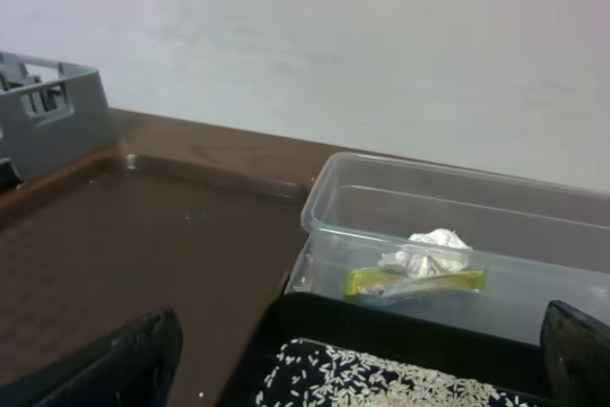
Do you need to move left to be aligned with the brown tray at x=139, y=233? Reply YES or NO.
YES.

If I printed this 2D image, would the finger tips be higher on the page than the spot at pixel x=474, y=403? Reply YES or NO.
YES.

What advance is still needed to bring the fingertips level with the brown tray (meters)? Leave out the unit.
0.249

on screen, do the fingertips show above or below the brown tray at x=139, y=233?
Below.

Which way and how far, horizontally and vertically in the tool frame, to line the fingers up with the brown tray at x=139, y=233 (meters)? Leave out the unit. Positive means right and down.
[-0.219, 0.111]

